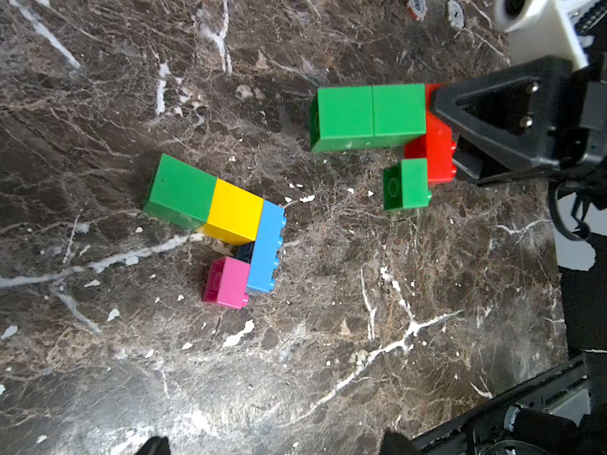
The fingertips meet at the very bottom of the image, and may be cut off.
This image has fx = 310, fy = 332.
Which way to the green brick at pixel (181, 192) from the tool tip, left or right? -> left
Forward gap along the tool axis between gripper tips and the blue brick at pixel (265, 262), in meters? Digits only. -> 0.148
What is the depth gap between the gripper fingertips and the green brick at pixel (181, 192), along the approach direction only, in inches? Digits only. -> 5.7
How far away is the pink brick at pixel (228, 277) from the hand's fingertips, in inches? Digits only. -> 5.3
